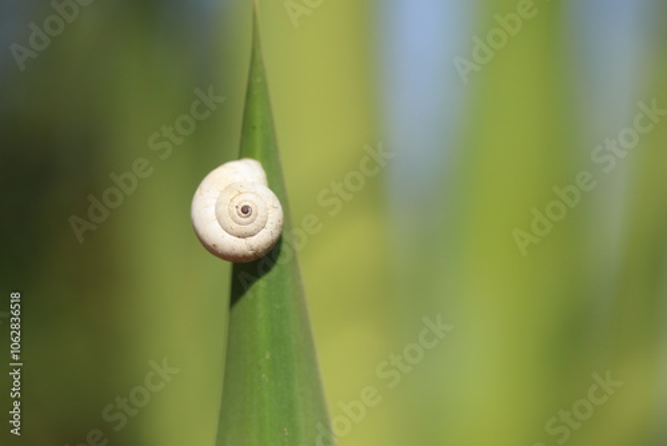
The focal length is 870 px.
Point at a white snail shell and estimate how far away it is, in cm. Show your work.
Location: (236, 211)
Opposite edges: (231, 162), (243, 261)
Apparent size = √((243 - 231)² + (261 - 162)²) = 100 px
Actual size ≈ 1.4 cm
Distance from the camera = focal length × actual size / apparent size = 870 × 1.4 / 100 = 12.2 cm
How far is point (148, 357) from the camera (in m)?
0.173
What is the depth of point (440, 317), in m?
0.173
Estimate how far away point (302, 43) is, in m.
0.172
